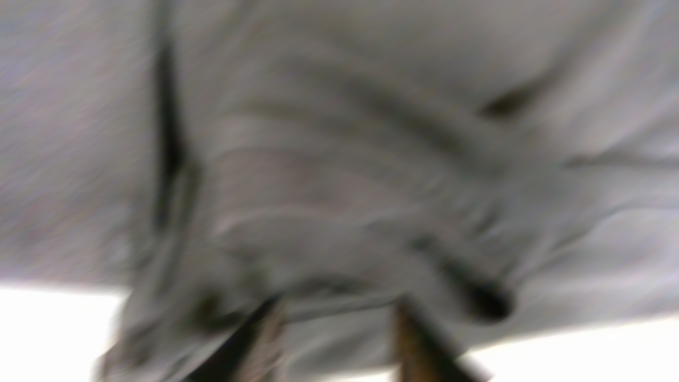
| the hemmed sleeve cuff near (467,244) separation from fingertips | 98 mm. |
